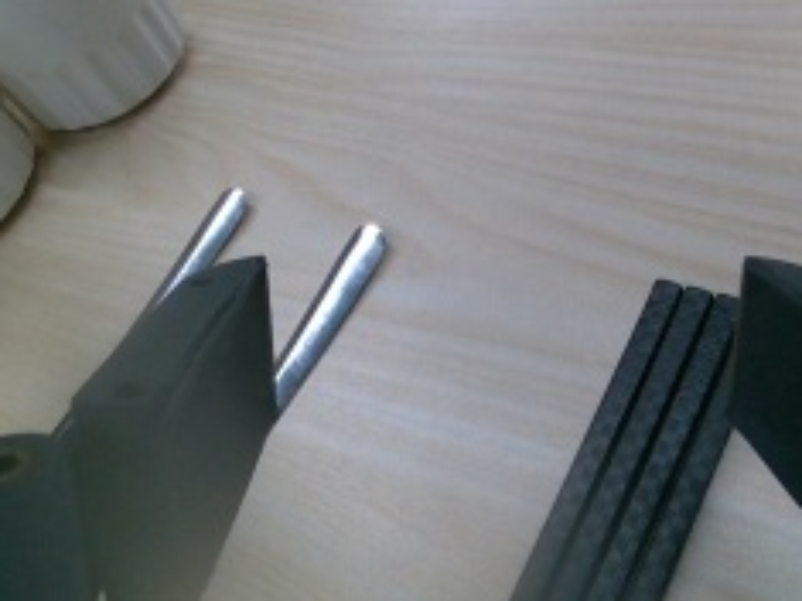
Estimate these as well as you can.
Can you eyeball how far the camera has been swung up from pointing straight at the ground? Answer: ~35 deg
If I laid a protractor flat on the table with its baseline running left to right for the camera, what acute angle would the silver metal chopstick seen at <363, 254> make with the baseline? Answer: ~59 deg
